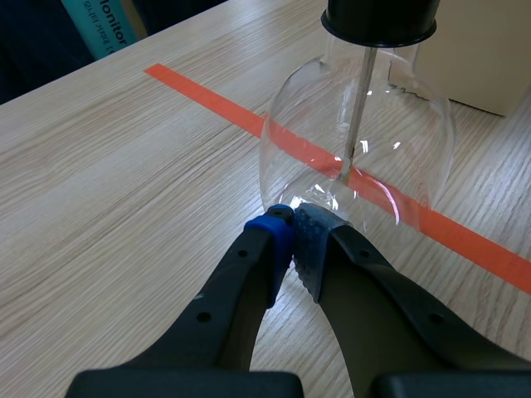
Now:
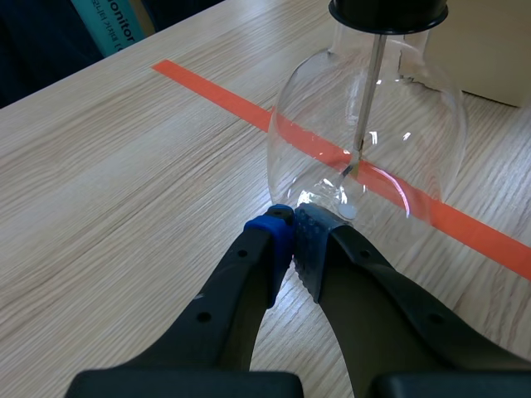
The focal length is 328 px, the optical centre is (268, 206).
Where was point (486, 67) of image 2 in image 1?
[473, 77]
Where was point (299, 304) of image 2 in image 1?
[291, 310]
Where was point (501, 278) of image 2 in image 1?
[487, 283]
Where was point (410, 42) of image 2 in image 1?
[399, 54]
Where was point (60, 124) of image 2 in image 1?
[50, 127]
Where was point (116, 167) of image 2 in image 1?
[107, 172]
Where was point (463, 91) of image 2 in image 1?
[451, 100]
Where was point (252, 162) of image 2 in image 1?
[244, 168]
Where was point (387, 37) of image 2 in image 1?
[378, 49]
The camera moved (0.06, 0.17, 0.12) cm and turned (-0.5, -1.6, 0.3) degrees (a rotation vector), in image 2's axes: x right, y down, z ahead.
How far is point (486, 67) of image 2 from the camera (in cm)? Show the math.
Match in image 1: (473, 77)
Lens distortion: small
Corrected for the turn = (473, 77) rotated by (0.5, 1.6, -0.3) degrees = (486, 70)
Parallax in y = 70 - 67 = 3 px, too small to triangulate
Depth: about 24.0 cm
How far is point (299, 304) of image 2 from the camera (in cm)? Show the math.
Match in image 1: (291, 310)
Lens distortion: small
Corrected for the turn = (291, 310) rotated by (0.5, 1.6, -0.3) degrees = (301, 307)
Parallax in y = 307 - 304 = 3 px, too small to triangulate
Depth: about 16.9 cm
